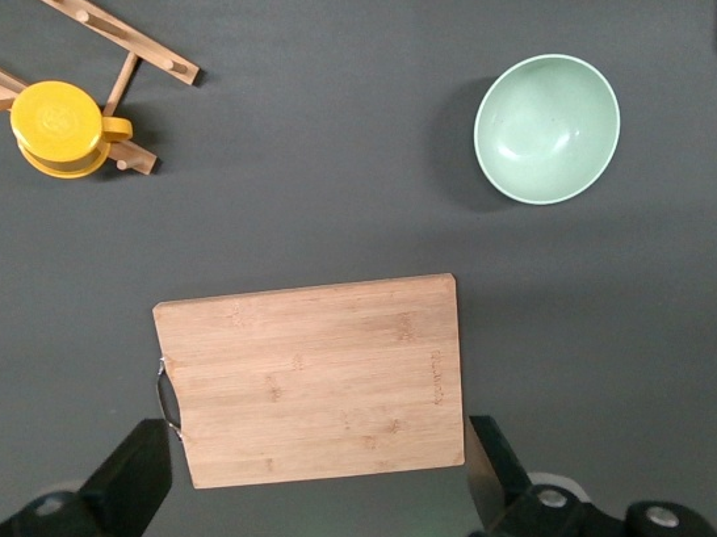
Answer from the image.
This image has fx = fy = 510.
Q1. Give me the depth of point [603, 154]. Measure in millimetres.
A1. The camera is 480 millimetres from point [603, 154].

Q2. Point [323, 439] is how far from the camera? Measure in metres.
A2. The camera is 0.603 metres from point [323, 439].

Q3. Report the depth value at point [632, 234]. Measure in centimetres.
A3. 55.2 centimetres, roughly.

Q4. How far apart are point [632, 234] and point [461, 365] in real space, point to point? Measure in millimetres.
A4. approx 236 millimetres

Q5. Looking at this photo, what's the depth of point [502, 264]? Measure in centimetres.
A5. Approximately 55.9 centimetres.

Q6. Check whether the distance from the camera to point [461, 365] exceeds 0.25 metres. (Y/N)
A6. Y.

